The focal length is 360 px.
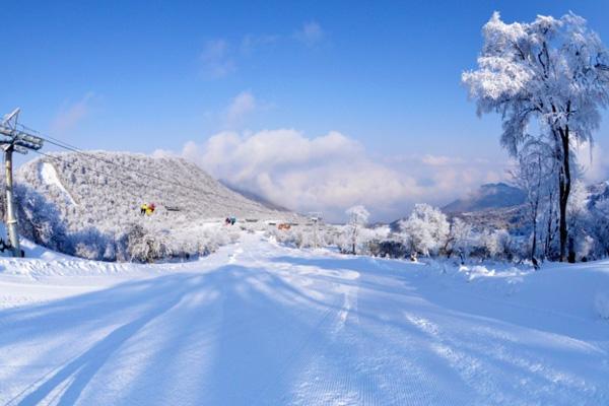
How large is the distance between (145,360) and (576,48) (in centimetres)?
1400

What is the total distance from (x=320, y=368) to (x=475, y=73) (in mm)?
11229

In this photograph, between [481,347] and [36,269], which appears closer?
[481,347]

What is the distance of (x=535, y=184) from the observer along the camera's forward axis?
14914 mm

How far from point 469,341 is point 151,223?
5432 centimetres

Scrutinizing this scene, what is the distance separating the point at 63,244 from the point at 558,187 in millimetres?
48802

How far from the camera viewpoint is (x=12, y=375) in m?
3.67

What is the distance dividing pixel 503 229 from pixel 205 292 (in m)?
61.4

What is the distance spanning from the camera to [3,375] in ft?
12.0

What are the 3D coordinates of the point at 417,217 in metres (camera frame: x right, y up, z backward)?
(18.51, -2.41, -58.84)

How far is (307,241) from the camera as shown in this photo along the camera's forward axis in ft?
250

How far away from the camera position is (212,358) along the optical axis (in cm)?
416

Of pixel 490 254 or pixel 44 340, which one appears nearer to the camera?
pixel 44 340

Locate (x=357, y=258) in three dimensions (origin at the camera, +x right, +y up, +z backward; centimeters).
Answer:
(356, -370, -2406)

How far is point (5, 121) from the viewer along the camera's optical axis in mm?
15281

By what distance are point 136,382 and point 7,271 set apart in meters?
9.24

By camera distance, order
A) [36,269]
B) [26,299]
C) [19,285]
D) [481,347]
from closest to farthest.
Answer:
[481,347] → [26,299] → [19,285] → [36,269]

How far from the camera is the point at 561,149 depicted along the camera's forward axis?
12.0 metres

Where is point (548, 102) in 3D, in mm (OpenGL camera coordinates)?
(7721, 3194, -11383)

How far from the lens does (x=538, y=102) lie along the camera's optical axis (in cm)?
1162

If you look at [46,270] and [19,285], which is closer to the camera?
[19,285]

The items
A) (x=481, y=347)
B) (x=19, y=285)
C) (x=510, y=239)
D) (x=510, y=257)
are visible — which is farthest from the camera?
(x=510, y=239)

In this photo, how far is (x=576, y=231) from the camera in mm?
33594
